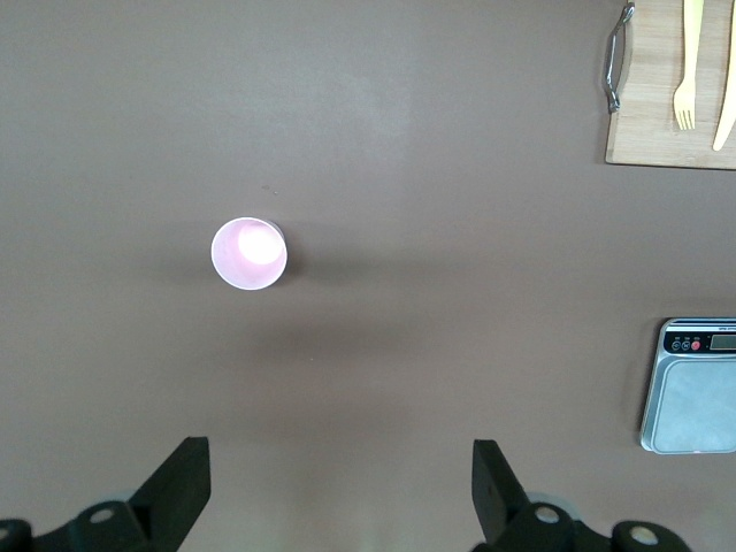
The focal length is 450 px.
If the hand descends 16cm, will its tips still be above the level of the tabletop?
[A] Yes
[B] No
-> A
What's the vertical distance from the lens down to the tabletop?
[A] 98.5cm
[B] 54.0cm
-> B
